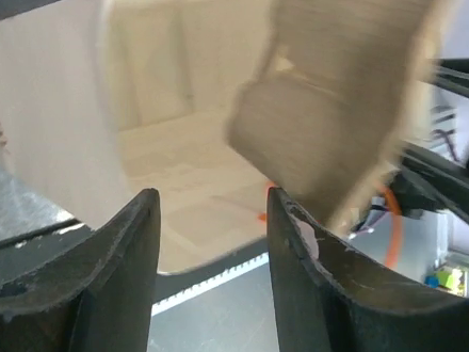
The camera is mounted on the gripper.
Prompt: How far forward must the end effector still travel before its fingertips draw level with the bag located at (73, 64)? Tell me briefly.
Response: Approximately 2.7 in.

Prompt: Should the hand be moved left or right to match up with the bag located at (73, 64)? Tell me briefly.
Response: Going by the photo, left.

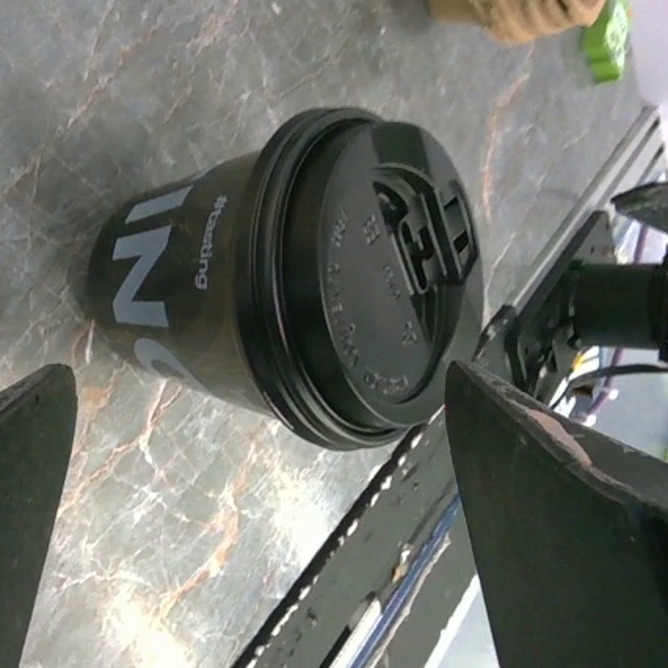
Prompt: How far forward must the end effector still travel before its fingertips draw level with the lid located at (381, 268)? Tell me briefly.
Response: Approximately 1.3 in.

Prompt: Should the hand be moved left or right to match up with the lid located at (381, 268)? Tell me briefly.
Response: Going by the photo, right.

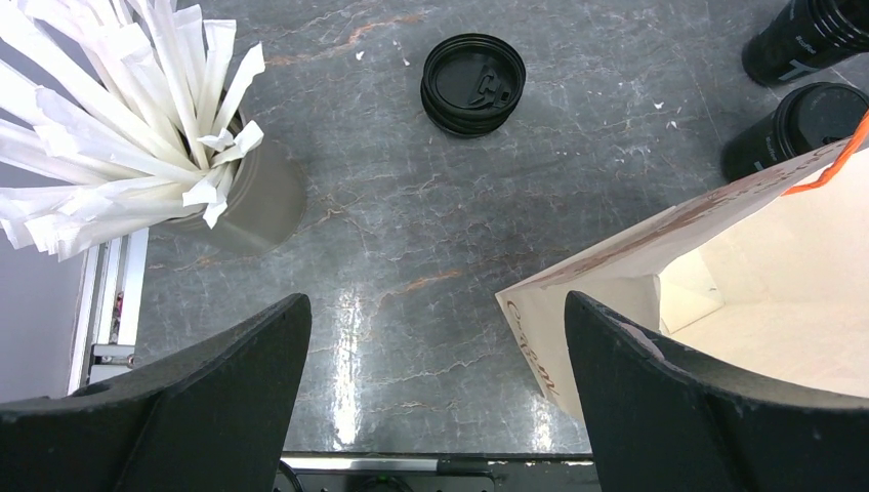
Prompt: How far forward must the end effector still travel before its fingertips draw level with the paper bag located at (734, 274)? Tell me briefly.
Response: Approximately 6.2 in.

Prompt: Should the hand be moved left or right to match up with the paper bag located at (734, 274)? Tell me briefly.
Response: Going by the photo, right.

